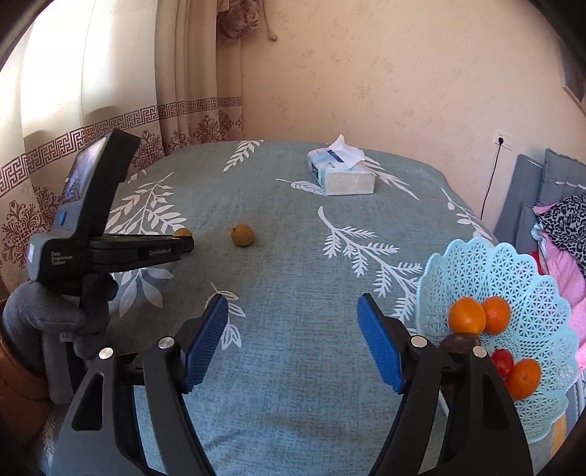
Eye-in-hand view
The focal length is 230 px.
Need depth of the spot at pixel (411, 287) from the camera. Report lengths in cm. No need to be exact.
21 cm.
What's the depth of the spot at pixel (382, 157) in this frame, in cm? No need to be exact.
51 cm.
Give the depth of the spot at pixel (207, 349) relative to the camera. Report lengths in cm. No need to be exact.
8 cm.
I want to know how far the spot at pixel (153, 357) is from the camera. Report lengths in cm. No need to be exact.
6 cm.
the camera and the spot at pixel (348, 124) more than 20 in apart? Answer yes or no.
Yes.
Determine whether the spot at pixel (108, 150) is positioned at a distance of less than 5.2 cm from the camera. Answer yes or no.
No.
